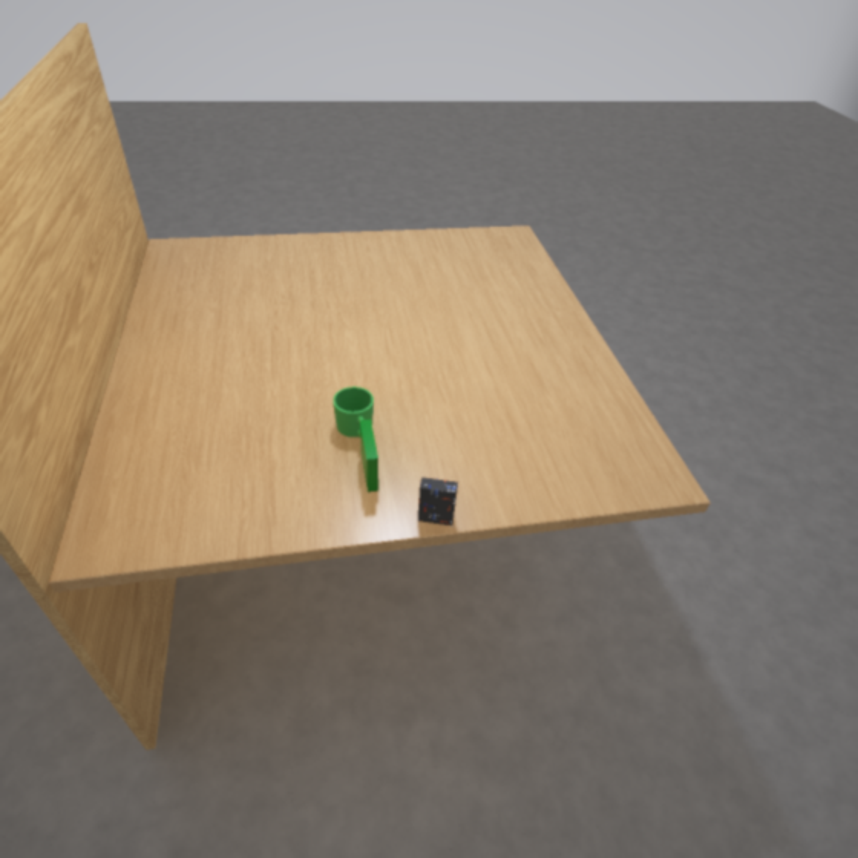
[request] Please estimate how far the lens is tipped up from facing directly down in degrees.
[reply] About 46°
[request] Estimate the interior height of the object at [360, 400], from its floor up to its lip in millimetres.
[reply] About 60mm
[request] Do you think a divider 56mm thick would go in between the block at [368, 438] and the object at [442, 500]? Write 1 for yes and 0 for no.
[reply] 1
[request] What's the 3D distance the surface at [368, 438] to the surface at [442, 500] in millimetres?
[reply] About 172mm
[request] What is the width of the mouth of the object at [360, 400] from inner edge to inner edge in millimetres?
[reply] About 69mm
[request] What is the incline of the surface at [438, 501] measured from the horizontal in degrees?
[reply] About 90°
